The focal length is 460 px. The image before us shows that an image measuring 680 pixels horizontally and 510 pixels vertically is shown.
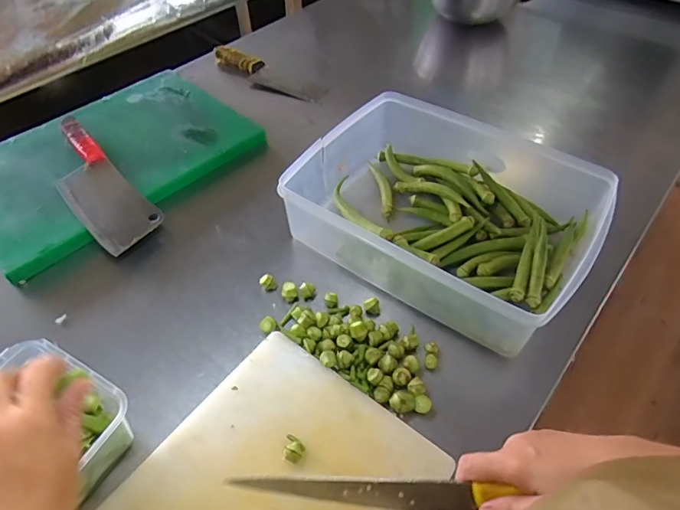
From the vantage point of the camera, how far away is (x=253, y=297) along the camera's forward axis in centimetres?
60.7

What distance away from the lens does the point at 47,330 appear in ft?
1.889

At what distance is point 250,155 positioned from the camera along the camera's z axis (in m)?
0.771

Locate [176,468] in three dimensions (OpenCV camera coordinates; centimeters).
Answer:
(-16.1, 20.9, 45.2)

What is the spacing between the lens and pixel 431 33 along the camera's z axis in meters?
1.199

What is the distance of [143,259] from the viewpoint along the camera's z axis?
651 millimetres

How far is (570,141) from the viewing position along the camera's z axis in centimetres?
86.6

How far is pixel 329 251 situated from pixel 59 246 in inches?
14.83

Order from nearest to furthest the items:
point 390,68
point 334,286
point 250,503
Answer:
point 250,503, point 334,286, point 390,68

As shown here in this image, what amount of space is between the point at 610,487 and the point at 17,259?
69.6 centimetres

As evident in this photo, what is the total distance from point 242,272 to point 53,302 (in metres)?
0.243

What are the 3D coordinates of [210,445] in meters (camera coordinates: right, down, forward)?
(-0.131, 0.192, 0.466)

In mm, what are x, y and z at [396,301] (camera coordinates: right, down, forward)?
(73, 60, 599)

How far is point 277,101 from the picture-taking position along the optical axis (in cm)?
92.1

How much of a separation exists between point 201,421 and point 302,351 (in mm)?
130

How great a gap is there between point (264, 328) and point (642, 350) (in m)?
1.501

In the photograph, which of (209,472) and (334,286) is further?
(334,286)

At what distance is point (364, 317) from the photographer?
58.6 cm

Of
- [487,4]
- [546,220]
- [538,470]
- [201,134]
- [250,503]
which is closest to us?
[538,470]

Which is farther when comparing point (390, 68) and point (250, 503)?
point (390, 68)

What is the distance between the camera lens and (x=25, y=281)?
0.618m

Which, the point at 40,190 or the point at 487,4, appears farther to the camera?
the point at 487,4

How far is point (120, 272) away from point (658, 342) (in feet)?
5.575
